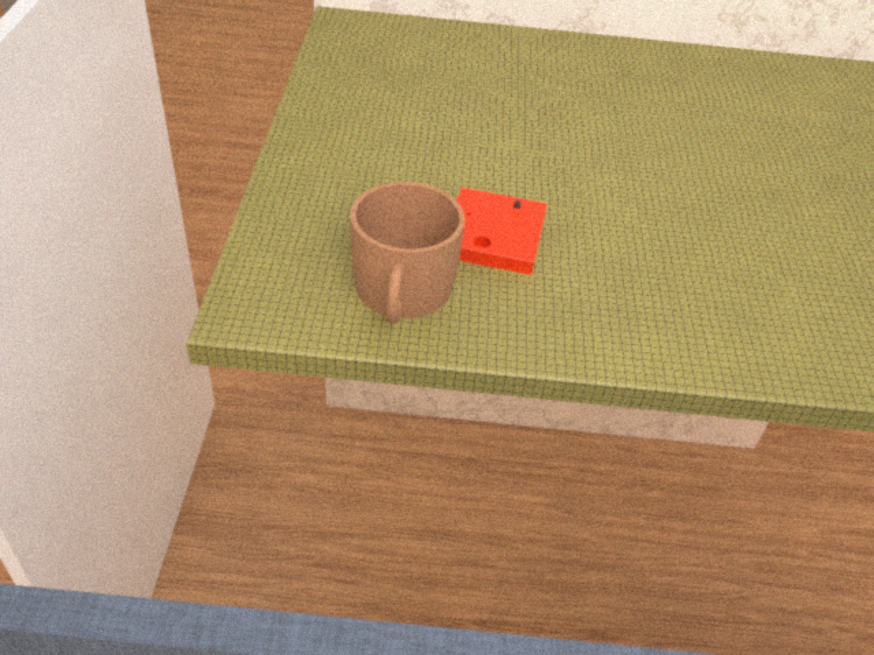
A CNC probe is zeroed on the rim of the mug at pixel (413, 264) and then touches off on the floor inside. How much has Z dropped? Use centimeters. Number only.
7.3
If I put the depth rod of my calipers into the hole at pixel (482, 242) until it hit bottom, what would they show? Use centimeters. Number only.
1.2
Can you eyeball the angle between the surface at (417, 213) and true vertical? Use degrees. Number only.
2
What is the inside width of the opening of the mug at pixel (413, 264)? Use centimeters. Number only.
9.0
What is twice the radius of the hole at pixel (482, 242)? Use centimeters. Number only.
1.8
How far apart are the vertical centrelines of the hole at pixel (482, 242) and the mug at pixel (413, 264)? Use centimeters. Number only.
8.9
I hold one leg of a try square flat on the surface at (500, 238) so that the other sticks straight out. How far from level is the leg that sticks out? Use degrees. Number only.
90
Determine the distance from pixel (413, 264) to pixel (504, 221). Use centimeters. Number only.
17.0
